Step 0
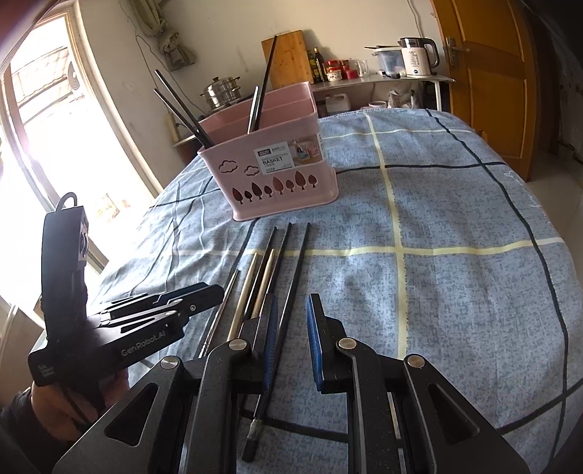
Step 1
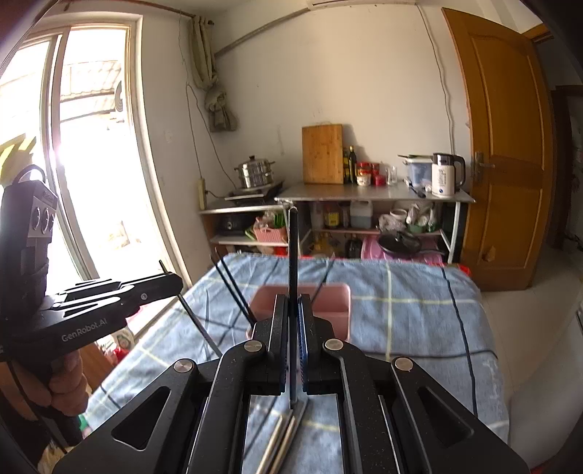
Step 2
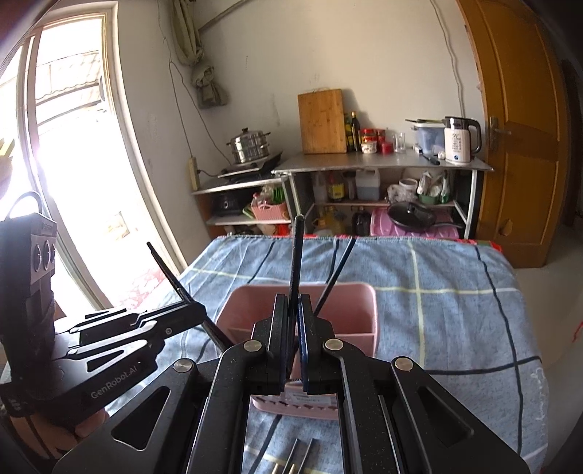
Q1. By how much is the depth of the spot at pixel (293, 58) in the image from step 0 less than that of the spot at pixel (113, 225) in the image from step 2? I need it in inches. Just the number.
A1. 76.9

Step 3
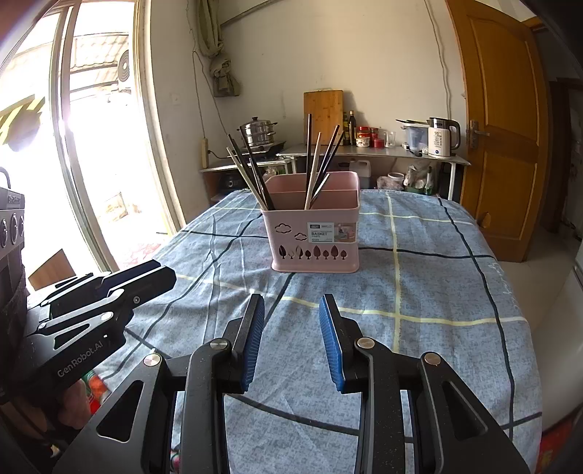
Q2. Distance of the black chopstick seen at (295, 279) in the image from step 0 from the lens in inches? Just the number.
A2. 8.0

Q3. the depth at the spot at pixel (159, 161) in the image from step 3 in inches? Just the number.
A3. 50.9

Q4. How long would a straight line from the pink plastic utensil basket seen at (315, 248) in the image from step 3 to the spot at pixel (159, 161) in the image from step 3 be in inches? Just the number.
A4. 57.5

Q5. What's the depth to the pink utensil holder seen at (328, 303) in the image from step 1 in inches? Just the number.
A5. 13.6

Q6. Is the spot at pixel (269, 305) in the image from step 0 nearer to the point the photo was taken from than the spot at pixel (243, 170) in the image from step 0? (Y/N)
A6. Y

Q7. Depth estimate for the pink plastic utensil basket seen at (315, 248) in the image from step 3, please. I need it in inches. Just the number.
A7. 13.7

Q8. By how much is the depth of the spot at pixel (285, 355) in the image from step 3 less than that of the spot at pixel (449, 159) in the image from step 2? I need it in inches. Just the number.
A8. 23.4

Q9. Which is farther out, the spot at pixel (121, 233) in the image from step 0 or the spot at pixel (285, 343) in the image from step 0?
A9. spot at pixel (121, 233) in the image from step 0

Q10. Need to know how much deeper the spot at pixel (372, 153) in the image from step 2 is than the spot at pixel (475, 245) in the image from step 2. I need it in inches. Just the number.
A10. 33.3

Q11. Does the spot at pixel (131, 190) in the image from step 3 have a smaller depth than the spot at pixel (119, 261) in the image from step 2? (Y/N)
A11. N

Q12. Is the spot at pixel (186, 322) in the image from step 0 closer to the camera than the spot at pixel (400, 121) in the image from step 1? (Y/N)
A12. Y

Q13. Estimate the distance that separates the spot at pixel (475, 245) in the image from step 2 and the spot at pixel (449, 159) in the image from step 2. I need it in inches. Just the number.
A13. 28.6

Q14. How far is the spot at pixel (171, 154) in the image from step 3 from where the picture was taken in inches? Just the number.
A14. 51.2

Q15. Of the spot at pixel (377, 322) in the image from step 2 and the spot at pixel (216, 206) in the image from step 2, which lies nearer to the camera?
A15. spot at pixel (377, 322) in the image from step 2

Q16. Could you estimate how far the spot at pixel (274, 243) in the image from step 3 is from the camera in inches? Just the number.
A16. 14.2

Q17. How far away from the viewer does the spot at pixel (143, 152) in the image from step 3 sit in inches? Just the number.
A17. 49.8

